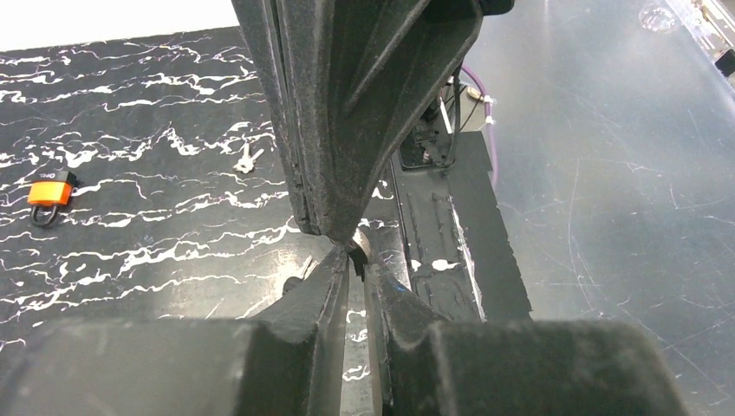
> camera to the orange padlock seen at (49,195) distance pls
It's 45.8 cm away.
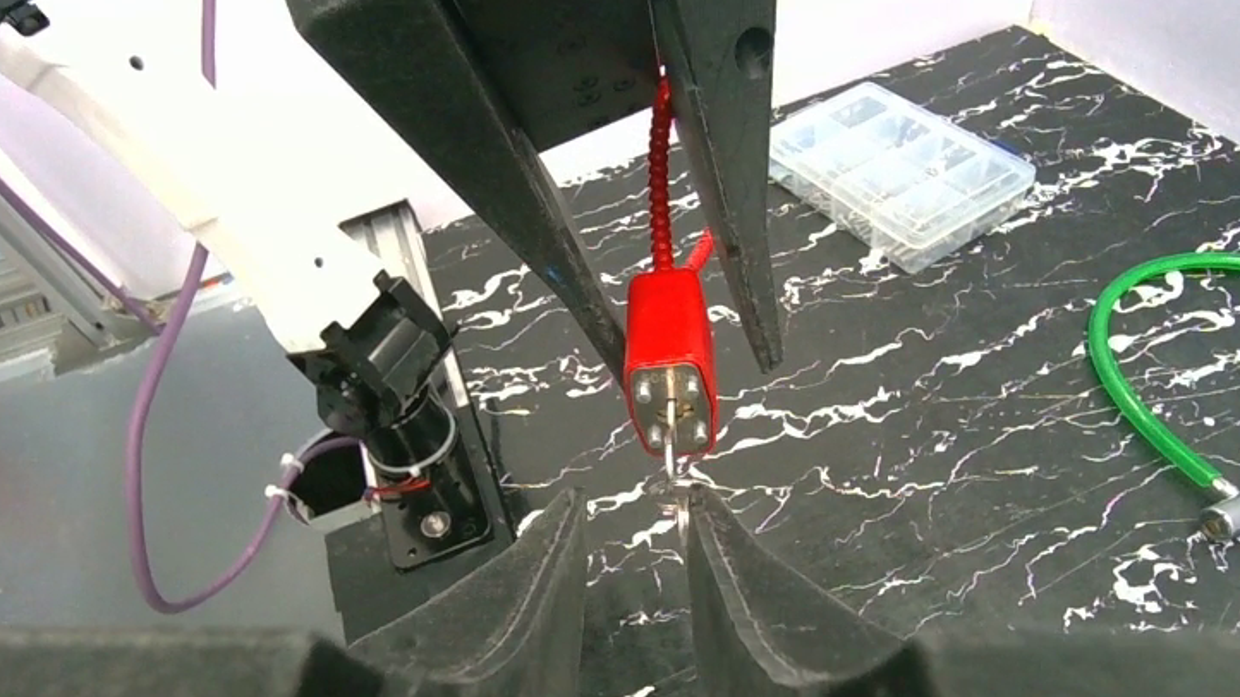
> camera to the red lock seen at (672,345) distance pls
It's 15.7 cm away.
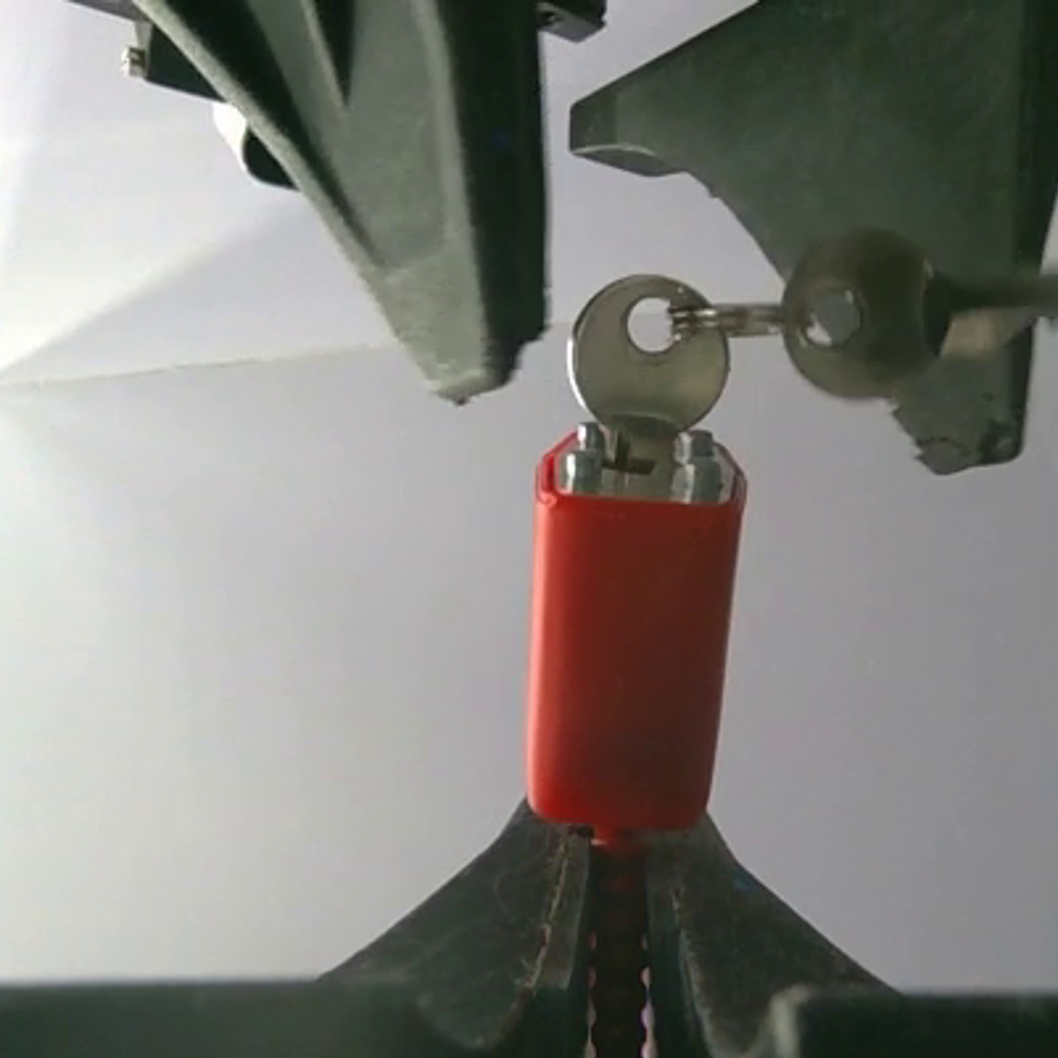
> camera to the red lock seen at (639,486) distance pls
It's 10.1 cm away.
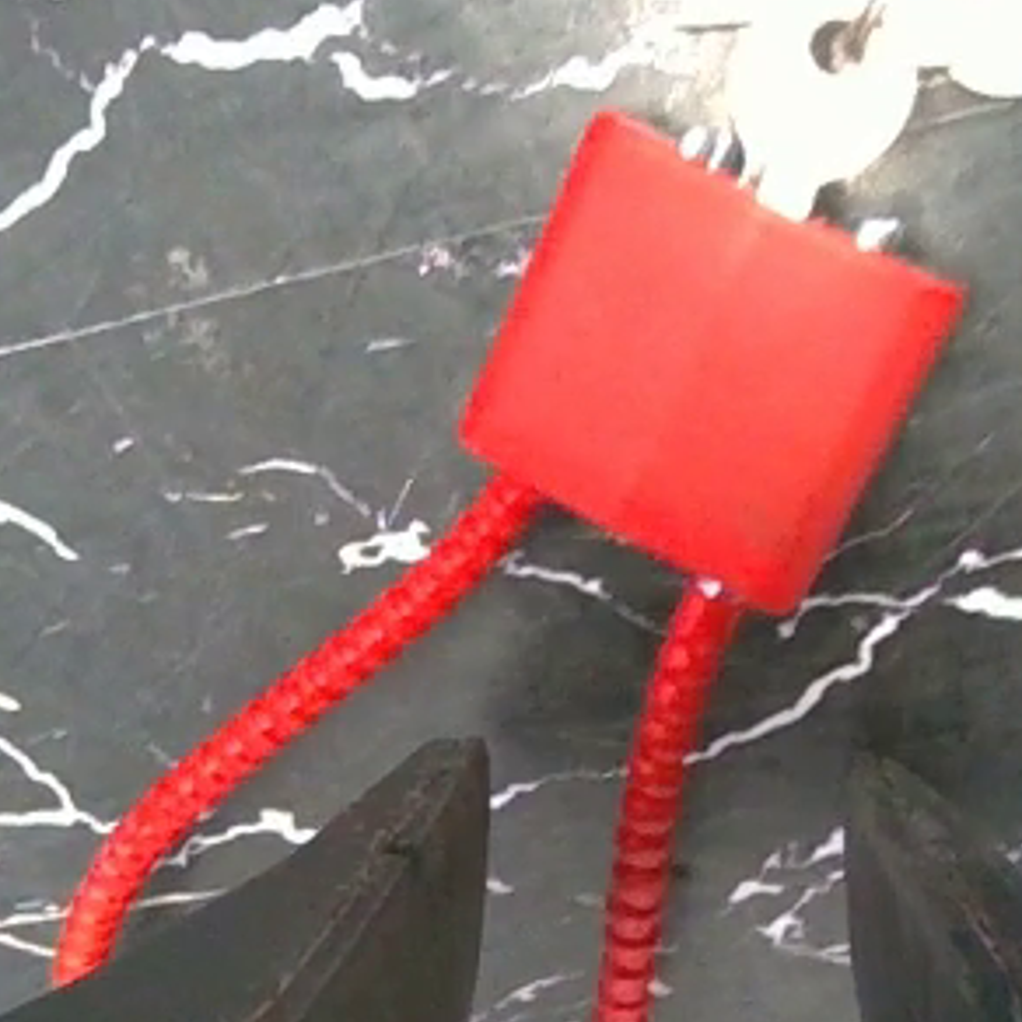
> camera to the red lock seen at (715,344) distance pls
It's 12.3 cm away.
